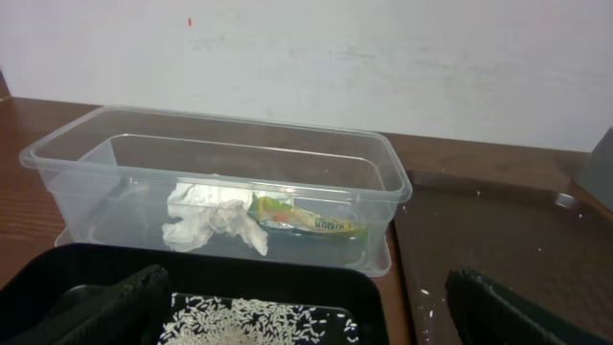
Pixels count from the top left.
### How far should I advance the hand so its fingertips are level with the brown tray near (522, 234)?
9.6 in

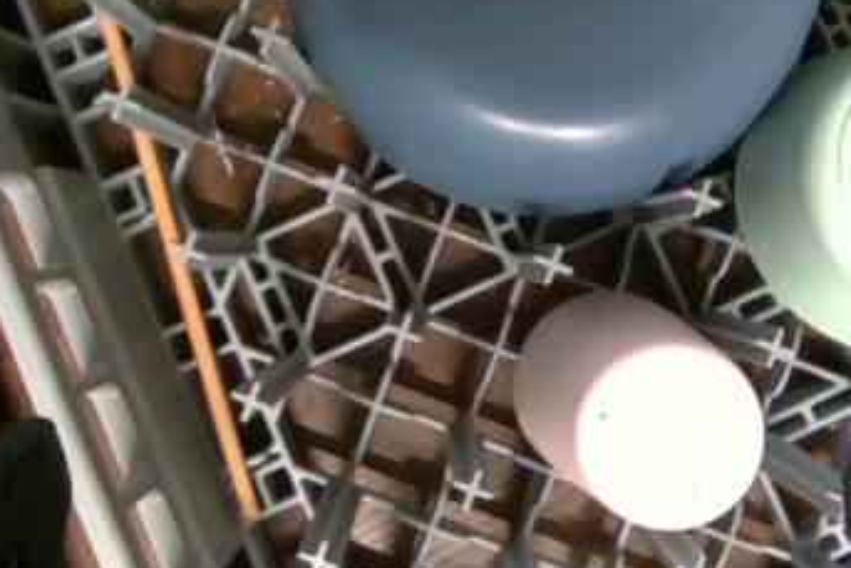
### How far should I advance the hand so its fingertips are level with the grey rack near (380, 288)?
8.4 in

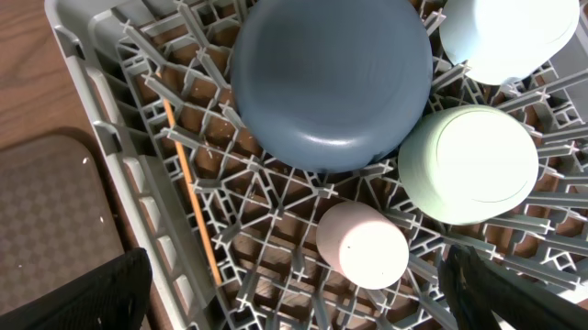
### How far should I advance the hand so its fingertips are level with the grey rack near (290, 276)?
7.1 in

